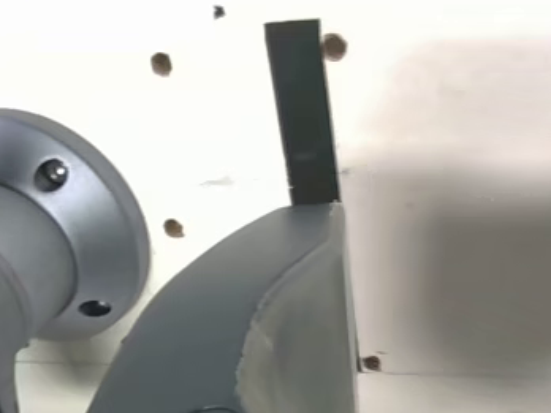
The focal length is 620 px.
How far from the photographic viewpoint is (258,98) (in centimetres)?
23.3

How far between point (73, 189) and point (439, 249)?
0.478ft

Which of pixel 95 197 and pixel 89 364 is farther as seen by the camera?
pixel 89 364

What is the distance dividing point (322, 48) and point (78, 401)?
223 millimetres

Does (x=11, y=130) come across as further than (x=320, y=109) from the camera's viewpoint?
Yes

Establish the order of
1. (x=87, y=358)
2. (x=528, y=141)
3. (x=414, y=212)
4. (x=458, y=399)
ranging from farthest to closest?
(x=87, y=358) → (x=458, y=399) → (x=414, y=212) → (x=528, y=141)

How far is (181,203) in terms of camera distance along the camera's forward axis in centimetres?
25.9

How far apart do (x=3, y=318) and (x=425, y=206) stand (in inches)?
6.08

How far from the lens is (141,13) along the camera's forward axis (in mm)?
232

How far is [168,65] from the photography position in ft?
0.778

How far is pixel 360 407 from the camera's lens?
0.279 m

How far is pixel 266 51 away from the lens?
0.225m

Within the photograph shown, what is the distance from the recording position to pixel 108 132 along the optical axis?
255mm

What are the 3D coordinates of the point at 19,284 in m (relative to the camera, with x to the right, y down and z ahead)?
(-0.091, 0.028, 0.228)

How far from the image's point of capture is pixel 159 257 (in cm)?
27.3

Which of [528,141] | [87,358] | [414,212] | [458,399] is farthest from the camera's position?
[87,358]

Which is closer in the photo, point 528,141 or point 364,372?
point 528,141

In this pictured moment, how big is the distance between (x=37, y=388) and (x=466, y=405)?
220mm

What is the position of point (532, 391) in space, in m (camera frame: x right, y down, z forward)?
(0.112, 0.080, 0.253)

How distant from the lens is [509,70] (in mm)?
207

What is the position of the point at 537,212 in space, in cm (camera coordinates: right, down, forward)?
(9.7, 0.2, 22.2)

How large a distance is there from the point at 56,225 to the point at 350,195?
0.383 feet
